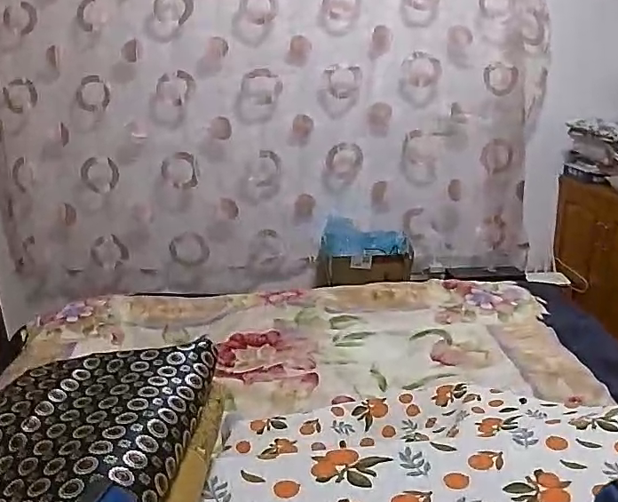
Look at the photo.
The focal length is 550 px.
The picture puts point (281,468) at a depth of 0.4 m.
distance from point (478,96) to point (259,186) is roughly 0.9 m
From where the picture was taken, point (241,27) is about 2.0 m away.
As far as I can tell, point (478,96) is 2.1 m from the camera.
In this image, the depth of point (246,171) is roughly 2.1 m.
Point (81,279) is at a depth of 2.2 m.
